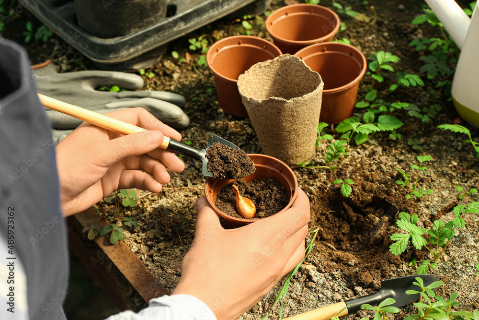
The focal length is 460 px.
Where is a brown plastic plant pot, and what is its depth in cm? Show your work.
Position in the image: (261, 172)
Opposite edges: (211, 206), (291, 170)
Size in pixels = √((291 − 211)² + (206 − 170)²) = 88 px
Physical size ≈ 8.8 cm
Distance = focal length × physical size ÷ size in pixels = 460 × 8.8 ÷ 88 = 46.0 cm
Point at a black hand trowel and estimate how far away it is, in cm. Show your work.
Position in the image: (133, 129)
Opposite edges: (39, 99), (239, 149)
Size in pixels = √((239 − 39)² + (149 − 99)²) = 206 px
Physical size ≈ 18.8 cm
Distance = focal length × physical size ÷ size in pixels = 460 × 18.8 ÷ 206 = 42.0 cm
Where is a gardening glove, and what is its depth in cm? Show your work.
Position in the image: (102, 100)
Opposite edges: (38, 85), (183, 105)
Size in pixels = √((183 − 38)² + (105 − 85)²) = 146 px
Physical size ≈ 19.3 cm
Distance = focal length × physical size ÷ size in pixels = 460 × 19.3 ÷ 146 = 60.8 cm
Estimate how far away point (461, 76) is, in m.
0.54
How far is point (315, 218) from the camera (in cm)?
50.4
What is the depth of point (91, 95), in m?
0.61
